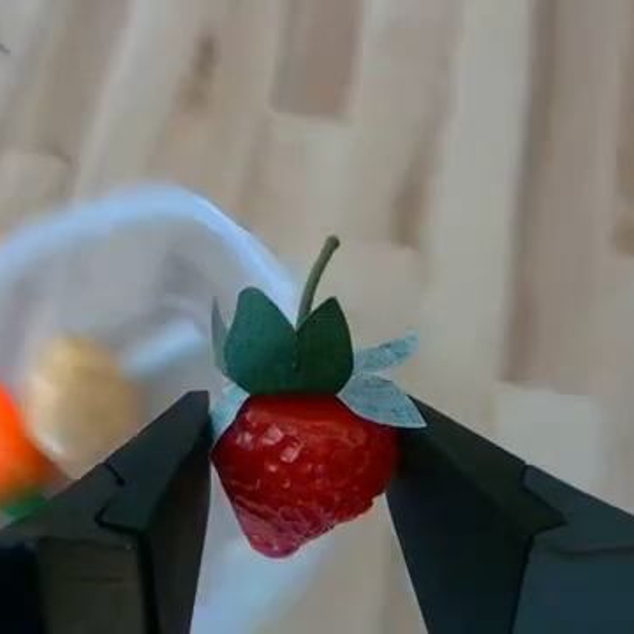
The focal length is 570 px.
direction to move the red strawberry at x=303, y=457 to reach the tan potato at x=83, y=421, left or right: left
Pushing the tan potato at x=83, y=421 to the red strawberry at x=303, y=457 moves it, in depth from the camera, closer
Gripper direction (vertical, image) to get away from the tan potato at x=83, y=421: up.
